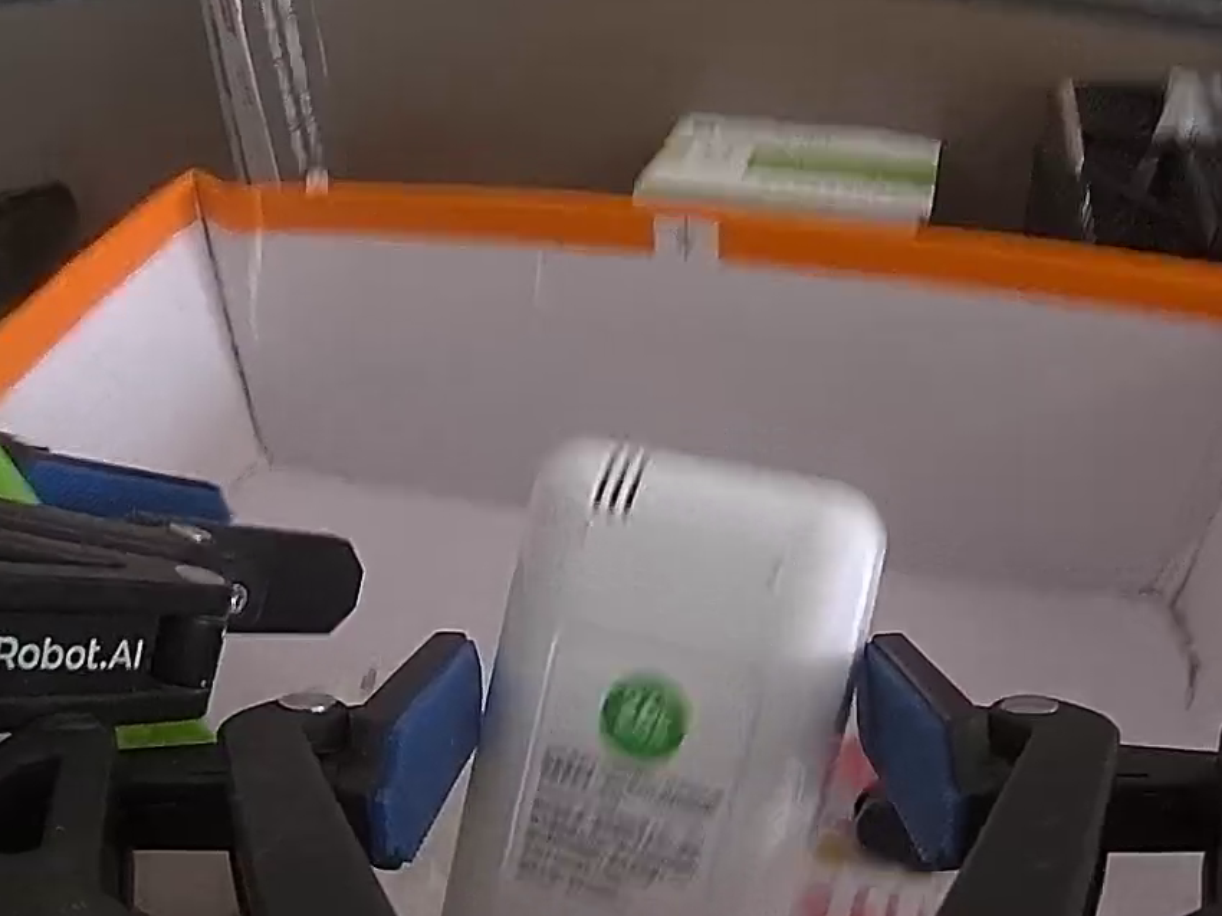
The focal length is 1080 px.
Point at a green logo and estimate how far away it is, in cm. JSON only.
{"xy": [641, 713], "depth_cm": 12.8}
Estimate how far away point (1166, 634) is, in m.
0.261
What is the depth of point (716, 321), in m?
0.255
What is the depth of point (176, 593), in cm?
11.4
